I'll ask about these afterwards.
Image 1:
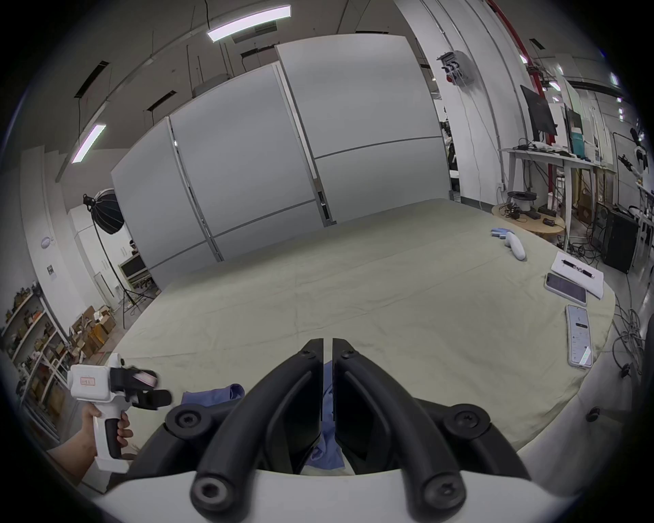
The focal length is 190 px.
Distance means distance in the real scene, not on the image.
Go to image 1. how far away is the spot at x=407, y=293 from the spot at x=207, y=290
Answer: 0.850 m
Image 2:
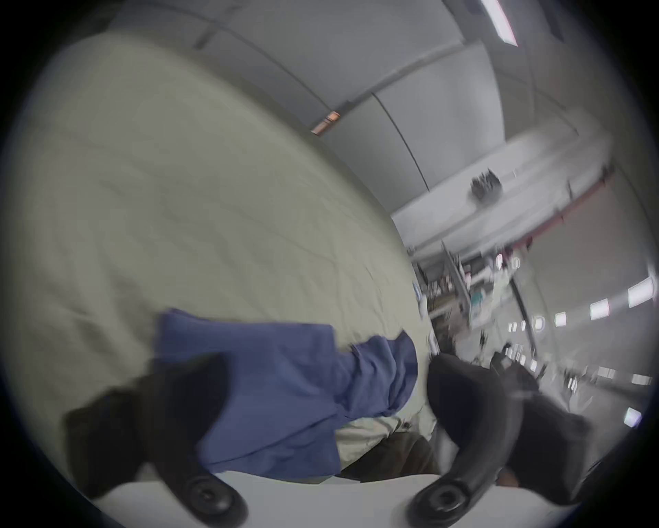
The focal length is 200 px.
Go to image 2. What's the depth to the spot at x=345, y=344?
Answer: 0.315 m
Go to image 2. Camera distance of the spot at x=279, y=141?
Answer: 0.445 m
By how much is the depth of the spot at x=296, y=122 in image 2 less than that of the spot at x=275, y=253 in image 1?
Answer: 0.302 m
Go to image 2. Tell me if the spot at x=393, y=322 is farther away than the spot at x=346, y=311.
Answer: yes
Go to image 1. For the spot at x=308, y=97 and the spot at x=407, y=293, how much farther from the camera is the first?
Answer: 0.641 m
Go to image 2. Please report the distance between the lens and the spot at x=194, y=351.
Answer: 0.098 m
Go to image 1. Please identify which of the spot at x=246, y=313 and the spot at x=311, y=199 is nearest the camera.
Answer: the spot at x=246, y=313
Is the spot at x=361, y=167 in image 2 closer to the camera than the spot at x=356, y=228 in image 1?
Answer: no
